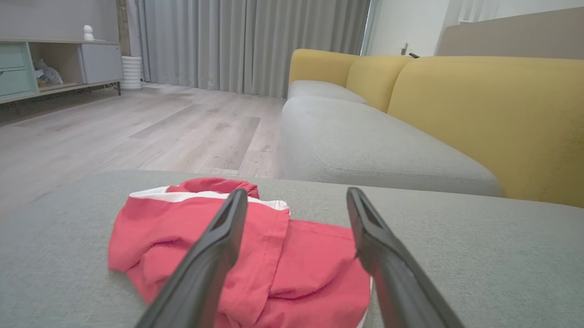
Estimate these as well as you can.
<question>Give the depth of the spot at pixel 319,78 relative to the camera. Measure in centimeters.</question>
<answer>It's 270.9 cm away.</answer>
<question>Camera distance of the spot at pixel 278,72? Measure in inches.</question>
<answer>Depth: 135.0 in.</answer>
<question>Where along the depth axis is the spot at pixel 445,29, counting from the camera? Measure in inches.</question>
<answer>The depth is 62.9 in.</answer>
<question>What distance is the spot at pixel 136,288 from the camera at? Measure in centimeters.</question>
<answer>Roughly 19.3 cm.</answer>
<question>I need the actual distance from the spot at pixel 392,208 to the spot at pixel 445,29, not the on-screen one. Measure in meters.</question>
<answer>About 1.770 m.</answer>
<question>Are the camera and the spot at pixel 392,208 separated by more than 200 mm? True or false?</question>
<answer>true</answer>
